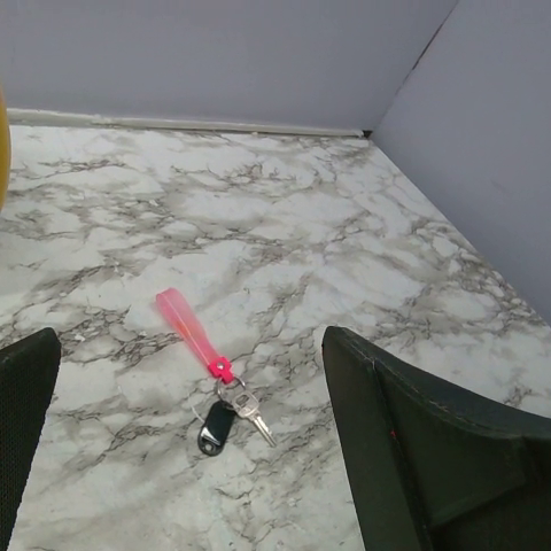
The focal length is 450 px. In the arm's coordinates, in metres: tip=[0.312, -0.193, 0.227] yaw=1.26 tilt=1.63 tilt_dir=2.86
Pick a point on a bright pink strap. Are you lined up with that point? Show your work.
Bright pink strap: pixel (175, 307)
Going straight down, the gripper lands at: (95, 522)
Gap right in the picture ≈ 0.043 m
Gap up in the picture ≈ 0.194 m
Picture right, in the arm's axes = (cos(yaw), sin(yaw)) = (cos(1.26), sin(1.26)) = (0.306, 0.952)
Picture up, in the arm's axes = (-sin(yaw), cos(yaw)) = (-0.952, 0.306)
Move = gap right × picture right + gap up × picture up = 0.043 × (0.306, 0.952) + 0.194 × (-0.952, 0.306) = (-0.172, 0.100) m
Target = tip + move = (0.312, -0.193) + (-0.172, 0.100) = (0.140, -0.093) m
Distance to move = √((-0.172)² + 0.100²) = 0.199 m
Lined up (within 0.02 m)? 0.199 ≥ 0.02, so no
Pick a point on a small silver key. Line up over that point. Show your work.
Small silver key: pixel (246, 404)
Going straight down, the gripper lands at: (95, 522)
Gap right in the picture ≈ 0.112 m
Gap up in the picture ≈ 0.104 m
Picture right, in the arm's axes = (cos(yaw), sin(yaw)) = (cos(1.26), sin(1.26)) = (0.306, 0.952)
Picture up, in the arm's axes = (-sin(yaw), cos(yaw)) = (-0.952, 0.306)
Move = gap right × picture right + gap up × picture up = 0.112 × (0.306, 0.952) + 0.104 × (-0.952, 0.306) = (-0.065, 0.138) m
Target = tip + move = (0.312, -0.193) + (-0.065, 0.138) = (0.247, -0.055) m
Distance to move = √((-0.065)² + 0.138²) = 0.153 m
Lined up before moving (within 0.02 m)? 0.153 ≥ 0.02, so no
